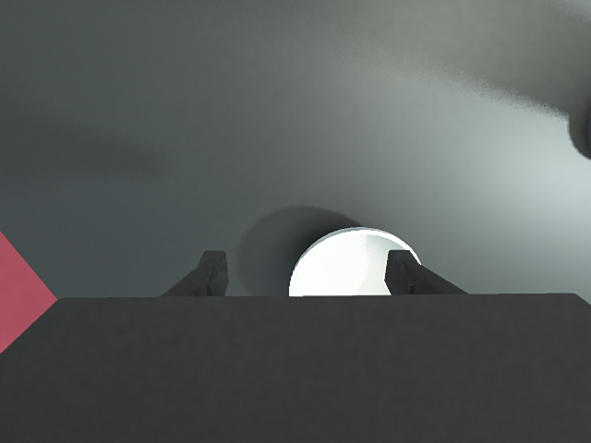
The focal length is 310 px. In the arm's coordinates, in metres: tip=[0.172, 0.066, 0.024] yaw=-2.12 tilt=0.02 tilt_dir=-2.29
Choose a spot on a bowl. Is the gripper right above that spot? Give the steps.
Bowl: pixel (345, 263)
Going straight down, the gripper lands at: (297, 196)
Offset right in the picture ≈ 0.040 m
Offset up in the picture ≈ -0.058 m
Picture right, in the arm's axes = (cos(yaw), sin(yaw)) = (cos(-2.12), sin(-2.12)) = (-0.522, -0.853)
Picture up, in the arm's axes = (-sin(yaw), cos(yaw)) = (0.853, -0.522)
Move = offset right × picture right + offset up × picture up = 0.040 × (-0.522, -0.853) + (-0.058) × (0.853, -0.522) = (-0.070, -0.004) m
New position = tip + move = (0.172, 0.066) + (-0.070, -0.004) = (0.102, 0.062) m
Distance to move = √((-0.070)² + (-0.004)²) = 0.070 m
Lined up (within 0.02 m)? 0.070 ≥ 0.02, so no
